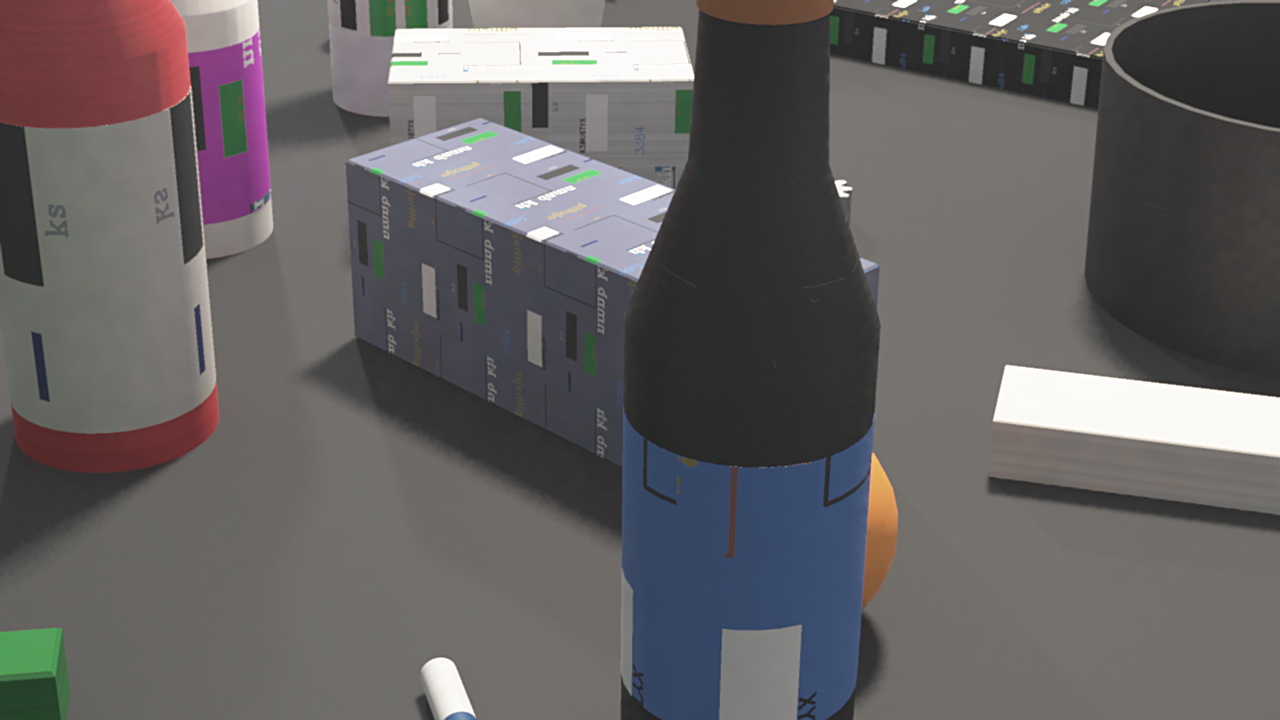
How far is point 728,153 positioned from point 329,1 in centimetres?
59.1

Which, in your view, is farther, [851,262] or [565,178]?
[565,178]

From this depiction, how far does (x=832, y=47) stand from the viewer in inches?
43.81

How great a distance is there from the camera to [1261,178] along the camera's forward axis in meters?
0.75

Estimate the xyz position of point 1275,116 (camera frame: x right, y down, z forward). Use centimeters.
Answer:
(27.1, -10.4, 89.9)

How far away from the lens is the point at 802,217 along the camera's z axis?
465 mm

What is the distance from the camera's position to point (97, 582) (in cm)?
64.3

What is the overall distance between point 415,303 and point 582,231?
86mm

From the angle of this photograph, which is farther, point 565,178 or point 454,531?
point 565,178

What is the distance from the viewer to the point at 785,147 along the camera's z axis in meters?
0.46

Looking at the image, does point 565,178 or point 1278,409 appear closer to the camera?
point 1278,409

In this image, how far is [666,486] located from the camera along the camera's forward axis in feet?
1.60

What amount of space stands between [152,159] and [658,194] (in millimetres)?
177

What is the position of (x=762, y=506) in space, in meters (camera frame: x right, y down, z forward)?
(0.028, 0.033, 0.482)

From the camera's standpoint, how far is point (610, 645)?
61.6cm

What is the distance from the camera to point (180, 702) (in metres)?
0.59

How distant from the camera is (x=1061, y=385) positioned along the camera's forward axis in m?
0.72

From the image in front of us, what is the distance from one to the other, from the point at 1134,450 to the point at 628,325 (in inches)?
10.39

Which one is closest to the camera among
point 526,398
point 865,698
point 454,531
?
point 865,698

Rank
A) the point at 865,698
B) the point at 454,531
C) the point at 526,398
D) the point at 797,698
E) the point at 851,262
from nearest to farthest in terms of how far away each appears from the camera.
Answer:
the point at 851,262, the point at 797,698, the point at 865,698, the point at 454,531, the point at 526,398

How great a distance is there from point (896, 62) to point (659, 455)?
64.7cm

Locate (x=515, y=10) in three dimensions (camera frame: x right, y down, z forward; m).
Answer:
(-0.062, -0.174, 1.050)

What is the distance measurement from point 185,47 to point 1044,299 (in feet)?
1.16
